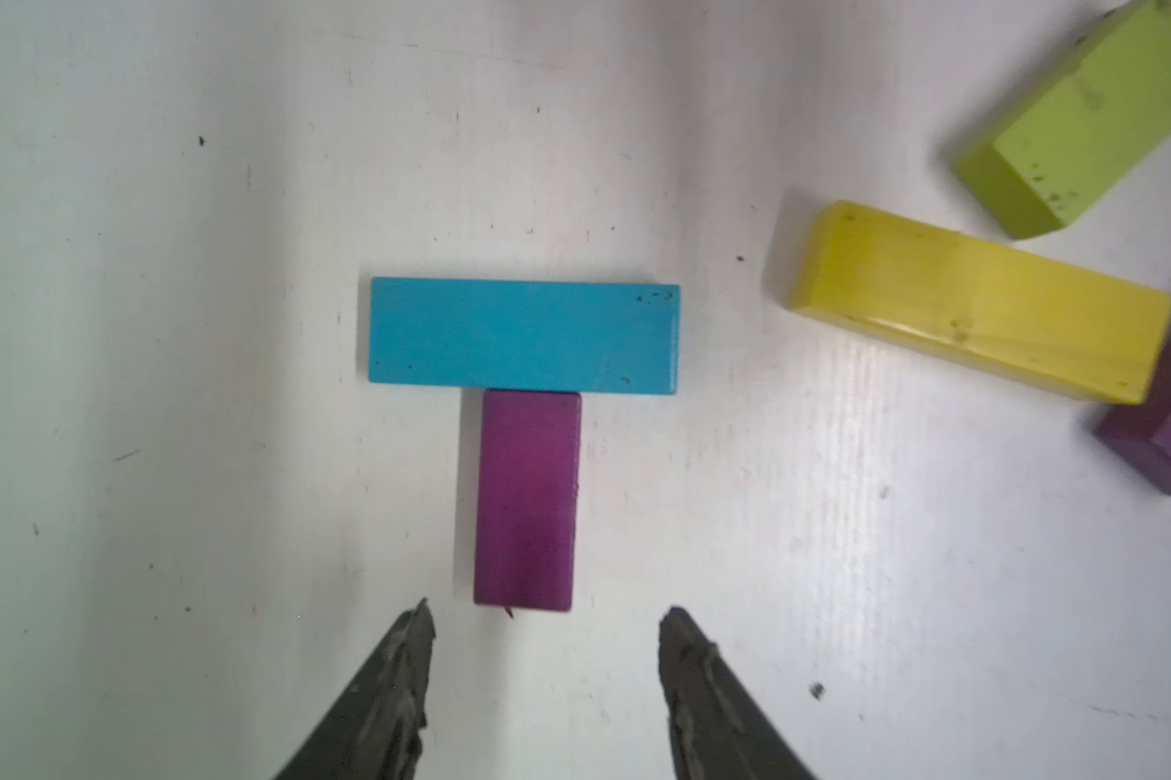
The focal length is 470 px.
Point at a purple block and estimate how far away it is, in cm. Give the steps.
Position in the image: (533, 423)
Endpoints: (522, 606), (532, 392)
Apparent size = √((532 − 522)² + (606 − 392)²) = 214 px
Physical size ≈ 5.9 cm
Depth = focal length × physical size ÷ apparent size = 470 × 5.9 ÷ 214 = 13.0 cm
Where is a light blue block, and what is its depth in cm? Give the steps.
Position in the image: (458, 333)
Endpoints: (371, 331), (677, 340)
Apparent size = √((677 − 371)² + (340 − 331)²) = 306 px
Physical size ≈ 8.8 cm
Depth = focal length × physical size ÷ apparent size = 470 × 8.8 ÷ 306 = 13.5 cm
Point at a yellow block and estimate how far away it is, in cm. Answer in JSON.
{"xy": [1032, 318], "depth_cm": 12.5}
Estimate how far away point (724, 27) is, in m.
0.143
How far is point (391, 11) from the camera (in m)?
0.151
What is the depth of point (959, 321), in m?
0.127
